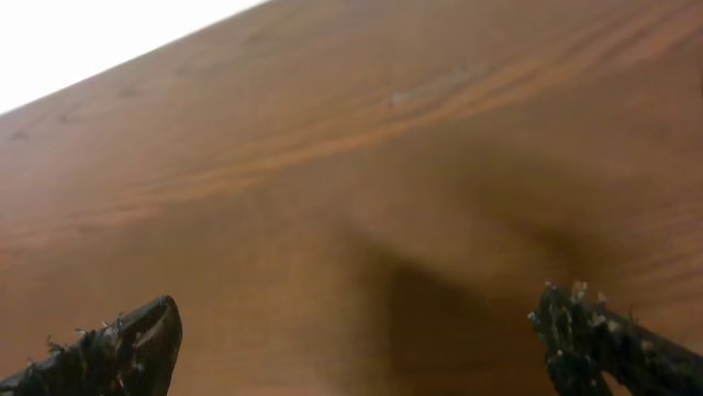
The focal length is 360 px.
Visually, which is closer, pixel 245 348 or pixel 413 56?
pixel 245 348

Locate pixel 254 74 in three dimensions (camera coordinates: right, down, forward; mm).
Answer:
(-104, -135, 393)

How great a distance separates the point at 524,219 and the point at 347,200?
111 millimetres

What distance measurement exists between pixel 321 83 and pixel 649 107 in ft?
0.822

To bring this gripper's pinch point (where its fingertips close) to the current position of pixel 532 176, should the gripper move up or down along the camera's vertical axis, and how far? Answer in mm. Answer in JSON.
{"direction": "up", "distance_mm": 47}

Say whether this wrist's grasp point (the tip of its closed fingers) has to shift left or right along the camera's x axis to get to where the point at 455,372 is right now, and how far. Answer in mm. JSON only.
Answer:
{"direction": "right", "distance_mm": 51}

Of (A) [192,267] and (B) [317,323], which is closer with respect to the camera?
(B) [317,323]

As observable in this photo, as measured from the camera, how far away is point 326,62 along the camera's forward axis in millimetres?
360

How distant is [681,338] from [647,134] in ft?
0.378

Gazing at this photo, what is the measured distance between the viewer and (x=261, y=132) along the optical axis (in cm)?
32.7

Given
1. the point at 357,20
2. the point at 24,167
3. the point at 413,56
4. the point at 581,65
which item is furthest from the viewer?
the point at 24,167

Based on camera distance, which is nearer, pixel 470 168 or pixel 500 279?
pixel 500 279

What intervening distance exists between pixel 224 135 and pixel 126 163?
0.395ft

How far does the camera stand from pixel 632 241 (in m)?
0.174

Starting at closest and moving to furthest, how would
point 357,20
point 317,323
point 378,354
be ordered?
point 378,354 → point 317,323 → point 357,20

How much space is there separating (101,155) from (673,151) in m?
0.504

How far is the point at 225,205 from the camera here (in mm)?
286

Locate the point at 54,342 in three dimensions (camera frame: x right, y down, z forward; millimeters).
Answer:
(-216, 107, 259)

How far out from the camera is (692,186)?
18.0 centimetres

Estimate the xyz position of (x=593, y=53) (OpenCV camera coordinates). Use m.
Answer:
(0.176, -0.103, 0.253)

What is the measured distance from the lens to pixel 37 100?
0.579 metres

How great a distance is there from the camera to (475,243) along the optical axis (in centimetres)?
20.0

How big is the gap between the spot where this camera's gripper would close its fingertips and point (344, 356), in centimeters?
10.5

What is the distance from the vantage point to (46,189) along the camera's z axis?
396 millimetres

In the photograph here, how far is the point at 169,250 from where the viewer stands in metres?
0.276

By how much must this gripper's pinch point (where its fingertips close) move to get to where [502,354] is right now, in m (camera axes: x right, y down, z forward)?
(0.072, 0.039, 0.070)

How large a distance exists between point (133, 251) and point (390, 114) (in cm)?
23.6
